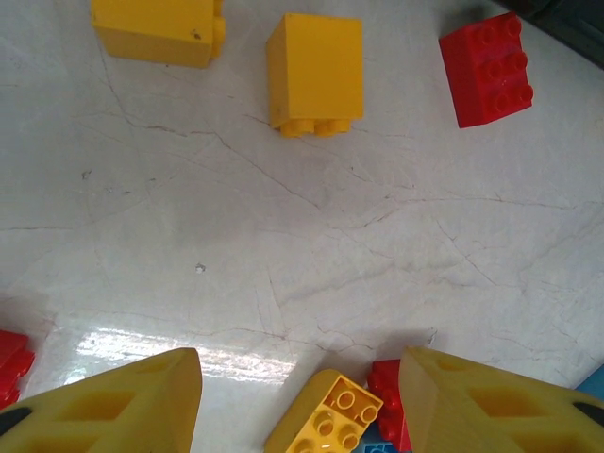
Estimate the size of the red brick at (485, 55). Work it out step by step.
Real span ≈ 4.7 cm
Endpoints: (477, 21), (500, 118)
Apparent span = √((500 − 477)² + (118 − 21)²) = 100 px
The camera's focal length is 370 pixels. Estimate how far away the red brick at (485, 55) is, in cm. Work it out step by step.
Depth = focal length × real span ÷ apparent span = 370 × 4.7 ÷ 100 = 17.4 cm
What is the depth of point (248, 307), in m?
0.18
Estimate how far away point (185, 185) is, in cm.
16.2
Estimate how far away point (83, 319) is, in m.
0.16
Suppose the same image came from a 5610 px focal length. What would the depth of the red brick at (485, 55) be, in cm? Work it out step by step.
Depth = focal length × real span ÷ apparent span = 5610 × 4.7 ÷ 100 = 263.7 cm
